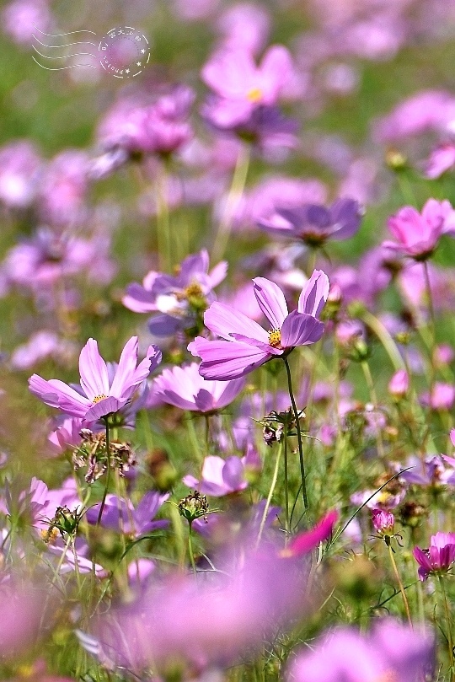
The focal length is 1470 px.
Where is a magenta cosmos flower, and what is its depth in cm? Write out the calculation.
Pixel: (252, 335)
Edge pixels: (200, 367), (328, 293)
Apparent size = √((328 − 200)² + (367 − 293)²) = 148 px
Actual size ≈ 7.0 cm
Distance = focal length × actual size ÷ apparent size = 1470 × 7.0 ÷ 148 = 69.5 cm
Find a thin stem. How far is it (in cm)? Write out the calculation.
Pixel: (298, 433)
Edge pixels: (286, 357), (307, 509)
Apparent size = √((307 − 286)² + (509 − 357)²) = 153 px
Actual size ≈ 7.1 cm
Distance = focal length × actual size ÷ apparent size = 1470 × 7.1 ÷ 153 = 68.2 cm
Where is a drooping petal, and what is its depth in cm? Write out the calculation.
Pixel: (227, 358)
Edge pixels: (188, 349), (272, 357)
Apparent size = √((272 − 188)² + (357 − 349)²) = 84 px
Actual size ≈ 4.0 cm
Distance = focal length × actual size ÷ apparent size = 1470 × 4.0 ÷ 84 = 70.0 cm
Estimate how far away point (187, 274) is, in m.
0.869
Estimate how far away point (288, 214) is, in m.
0.884
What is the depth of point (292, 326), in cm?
67.6
